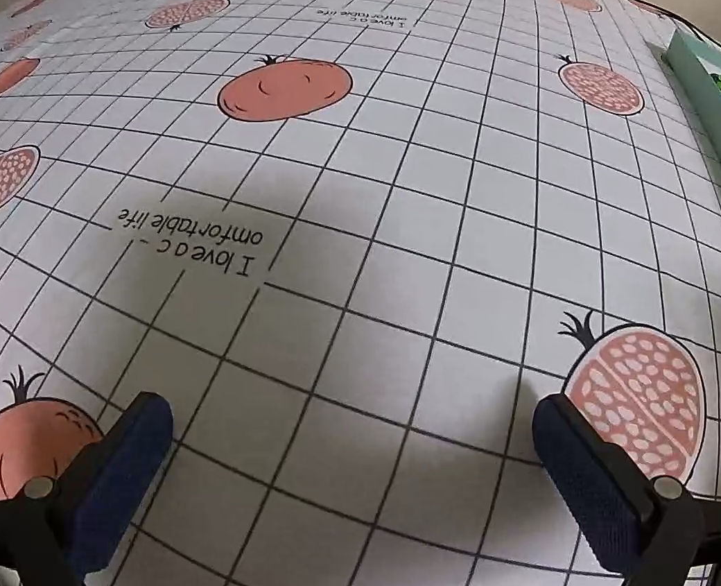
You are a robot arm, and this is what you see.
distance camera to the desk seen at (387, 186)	164 mm
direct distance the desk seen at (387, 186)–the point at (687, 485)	159 mm
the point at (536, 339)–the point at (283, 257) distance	89 mm
